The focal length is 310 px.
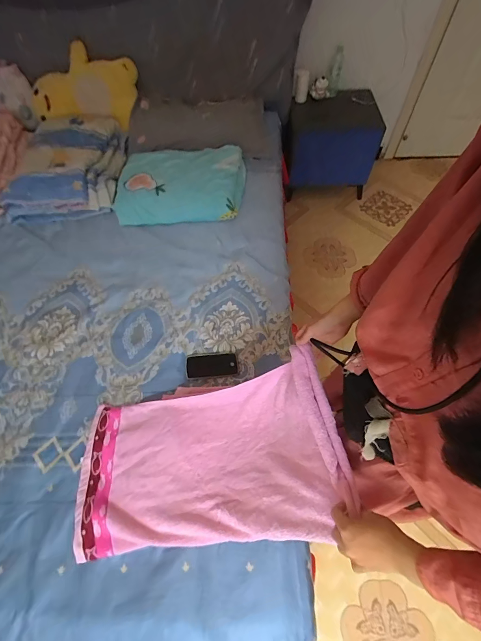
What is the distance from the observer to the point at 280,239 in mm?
1412

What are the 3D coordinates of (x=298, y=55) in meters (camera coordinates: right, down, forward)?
(0.333, -1.512, 1.759)

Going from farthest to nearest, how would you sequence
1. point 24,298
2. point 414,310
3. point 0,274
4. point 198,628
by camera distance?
point 0,274 → point 24,298 → point 198,628 → point 414,310

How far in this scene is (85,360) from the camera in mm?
1034

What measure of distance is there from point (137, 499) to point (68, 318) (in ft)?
2.29

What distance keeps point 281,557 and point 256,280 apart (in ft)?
2.78

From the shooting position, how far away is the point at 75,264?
1.33m

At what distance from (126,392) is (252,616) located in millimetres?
647

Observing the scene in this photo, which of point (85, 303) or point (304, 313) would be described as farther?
point (304, 313)

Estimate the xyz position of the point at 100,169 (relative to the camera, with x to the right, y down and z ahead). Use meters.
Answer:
(-0.716, -0.768, 1.572)

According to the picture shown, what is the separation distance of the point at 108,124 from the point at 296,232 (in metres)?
1.33

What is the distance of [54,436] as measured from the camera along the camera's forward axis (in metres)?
0.92

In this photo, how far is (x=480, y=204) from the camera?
245 mm

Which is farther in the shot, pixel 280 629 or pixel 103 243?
pixel 103 243

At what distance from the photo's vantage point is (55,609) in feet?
2.34

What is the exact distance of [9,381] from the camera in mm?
1021

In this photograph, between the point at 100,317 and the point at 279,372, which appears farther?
the point at 100,317

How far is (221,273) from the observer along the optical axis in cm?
124.2

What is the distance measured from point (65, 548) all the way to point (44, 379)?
19.31 inches

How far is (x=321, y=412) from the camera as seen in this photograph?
591 millimetres

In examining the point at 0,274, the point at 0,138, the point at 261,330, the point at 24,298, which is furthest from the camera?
the point at 0,138

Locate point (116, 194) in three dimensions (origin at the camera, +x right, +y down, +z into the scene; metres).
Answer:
(-0.596, -0.605, 1.484)

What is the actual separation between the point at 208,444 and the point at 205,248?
773 mm
